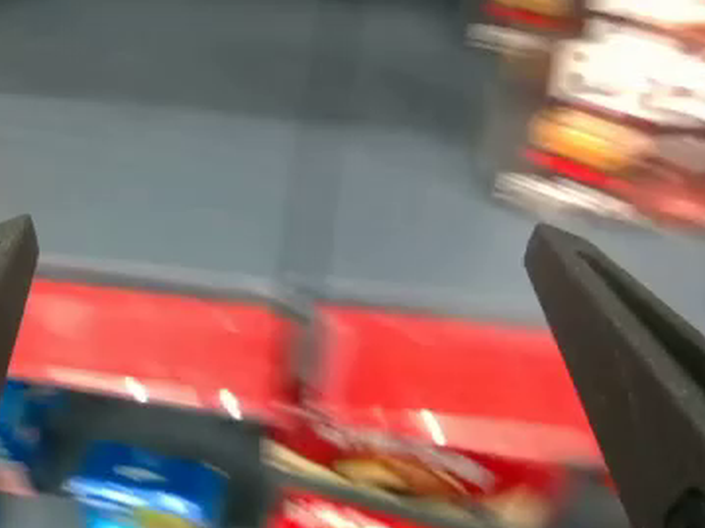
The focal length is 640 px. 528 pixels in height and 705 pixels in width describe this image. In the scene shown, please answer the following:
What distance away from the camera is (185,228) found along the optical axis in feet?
0.79

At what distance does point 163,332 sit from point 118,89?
132 millimetres

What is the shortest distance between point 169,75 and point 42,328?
0.463ft

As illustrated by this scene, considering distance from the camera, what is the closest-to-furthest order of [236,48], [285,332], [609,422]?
[609,422] < [285,332] < [236,48]

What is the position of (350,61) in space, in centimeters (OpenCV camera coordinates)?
(-0.2, -10.0, 32.1)

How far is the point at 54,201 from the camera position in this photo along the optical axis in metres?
0.24

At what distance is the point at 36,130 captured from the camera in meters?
0.27

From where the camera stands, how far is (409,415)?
24.7 centimetres

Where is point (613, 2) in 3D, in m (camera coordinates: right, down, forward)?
(0.085, -0.087, 0.230)

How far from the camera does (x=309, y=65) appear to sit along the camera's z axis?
316mm

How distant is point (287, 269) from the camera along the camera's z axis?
0.23 m

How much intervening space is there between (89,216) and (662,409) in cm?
20.7

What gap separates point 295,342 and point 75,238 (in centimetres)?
9.2

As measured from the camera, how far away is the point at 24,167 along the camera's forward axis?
0.25m

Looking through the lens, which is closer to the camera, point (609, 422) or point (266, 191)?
point (609, 422)

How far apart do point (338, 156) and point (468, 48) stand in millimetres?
111

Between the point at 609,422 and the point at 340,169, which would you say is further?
the point at 340,169

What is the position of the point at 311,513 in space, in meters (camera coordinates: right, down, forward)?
(-0.032, 0.185, 0.481)

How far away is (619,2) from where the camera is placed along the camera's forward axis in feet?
0.75

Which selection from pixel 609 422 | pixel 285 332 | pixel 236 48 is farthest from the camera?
pixel 236 48

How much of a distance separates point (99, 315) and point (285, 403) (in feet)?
0.26

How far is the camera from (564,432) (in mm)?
249
